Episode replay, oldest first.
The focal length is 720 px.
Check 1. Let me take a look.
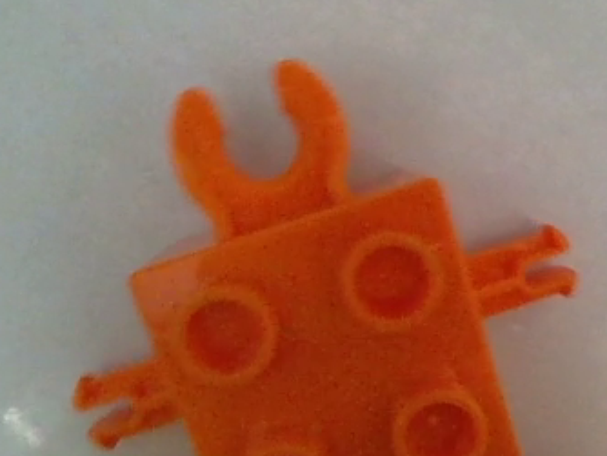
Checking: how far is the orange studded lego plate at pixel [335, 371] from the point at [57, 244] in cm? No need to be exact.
4cm
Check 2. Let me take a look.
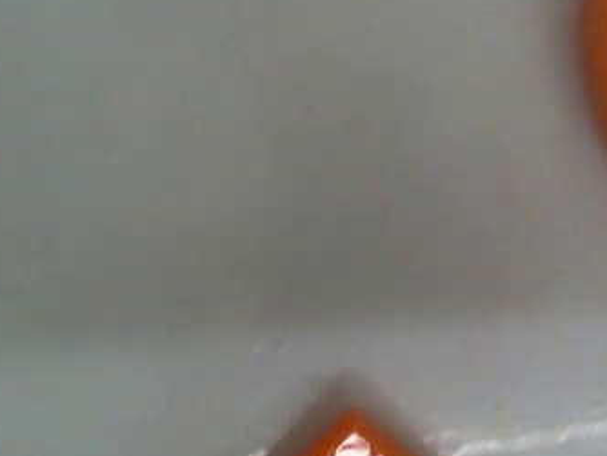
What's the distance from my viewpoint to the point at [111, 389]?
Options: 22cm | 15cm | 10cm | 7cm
15cm
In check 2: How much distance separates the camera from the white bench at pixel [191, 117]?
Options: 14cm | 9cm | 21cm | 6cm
14cm
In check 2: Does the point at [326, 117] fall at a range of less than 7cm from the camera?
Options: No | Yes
No
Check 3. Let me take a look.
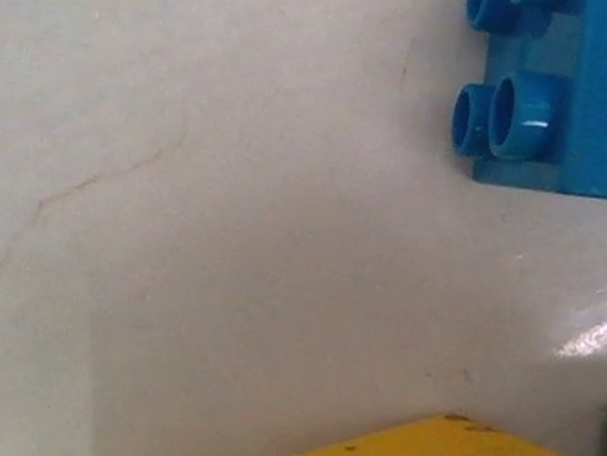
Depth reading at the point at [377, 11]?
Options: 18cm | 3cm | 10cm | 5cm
10cm
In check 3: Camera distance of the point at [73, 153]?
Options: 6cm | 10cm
10cm
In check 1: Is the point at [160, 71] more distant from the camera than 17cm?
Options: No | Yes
No
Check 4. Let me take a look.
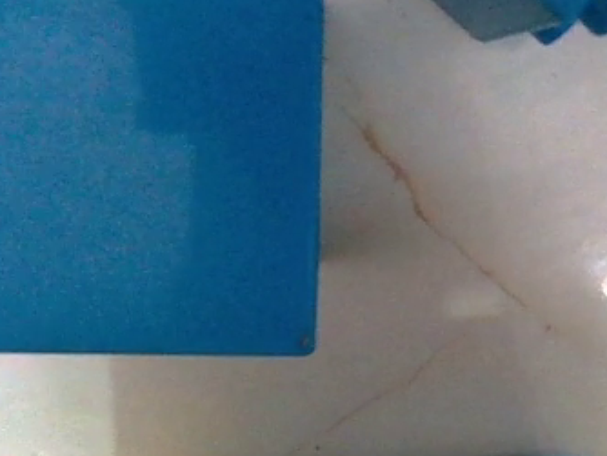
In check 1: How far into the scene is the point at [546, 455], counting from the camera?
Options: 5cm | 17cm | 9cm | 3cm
9cm
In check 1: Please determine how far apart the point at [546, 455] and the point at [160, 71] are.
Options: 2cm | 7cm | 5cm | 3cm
7cm
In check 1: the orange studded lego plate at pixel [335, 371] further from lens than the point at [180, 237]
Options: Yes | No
No
